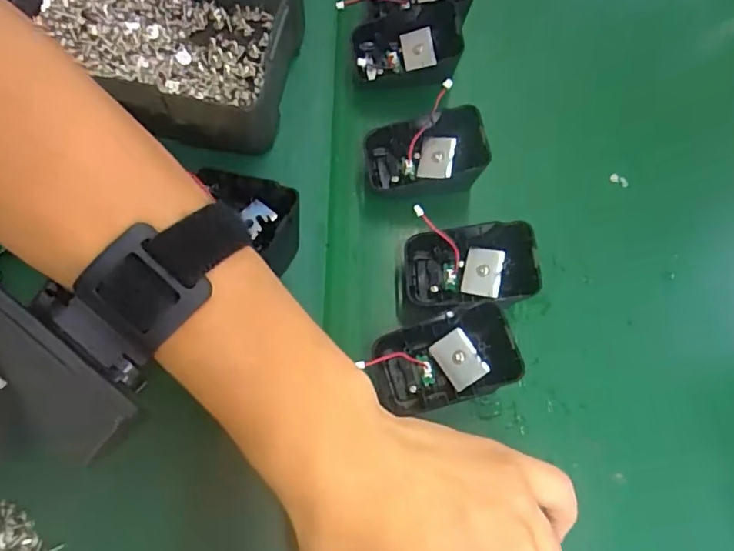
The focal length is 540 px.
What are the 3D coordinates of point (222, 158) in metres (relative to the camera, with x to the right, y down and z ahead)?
(-0.088, -0.071, 0.331)

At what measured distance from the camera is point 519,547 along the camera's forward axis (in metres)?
0.19

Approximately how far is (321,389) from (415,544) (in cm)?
6.2

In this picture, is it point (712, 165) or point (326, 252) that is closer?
point (326, 252)

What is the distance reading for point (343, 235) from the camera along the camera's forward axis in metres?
0.33

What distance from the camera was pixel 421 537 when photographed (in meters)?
0.18

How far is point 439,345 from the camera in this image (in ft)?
0.94

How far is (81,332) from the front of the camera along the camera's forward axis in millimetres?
194

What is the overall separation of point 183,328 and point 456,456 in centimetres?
11.3

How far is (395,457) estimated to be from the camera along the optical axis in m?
0.20

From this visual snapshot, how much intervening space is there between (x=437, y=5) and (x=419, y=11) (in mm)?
12

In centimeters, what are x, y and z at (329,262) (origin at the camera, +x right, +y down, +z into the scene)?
(-2.2, -0.8, 31.8)

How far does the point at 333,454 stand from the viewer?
194 millimetres

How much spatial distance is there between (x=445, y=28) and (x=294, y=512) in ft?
0.96

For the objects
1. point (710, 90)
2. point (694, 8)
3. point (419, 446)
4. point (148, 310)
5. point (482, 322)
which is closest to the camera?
point (148, 310)

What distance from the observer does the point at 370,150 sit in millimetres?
324

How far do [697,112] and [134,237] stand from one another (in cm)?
99.5

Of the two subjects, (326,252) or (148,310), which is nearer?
(148,310)

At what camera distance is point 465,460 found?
0.21m

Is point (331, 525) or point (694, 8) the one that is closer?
point (331, 525)

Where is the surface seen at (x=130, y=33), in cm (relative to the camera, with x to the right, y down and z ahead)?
(-14.4, -14.8, 33.2)

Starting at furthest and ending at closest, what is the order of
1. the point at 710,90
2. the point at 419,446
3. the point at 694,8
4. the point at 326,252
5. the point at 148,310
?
1. the point at 710,90
2. the point at 694,8
3. the point at 326,252
4. the point at 419,446
5. the point at 148,310

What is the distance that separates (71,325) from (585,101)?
0.91m
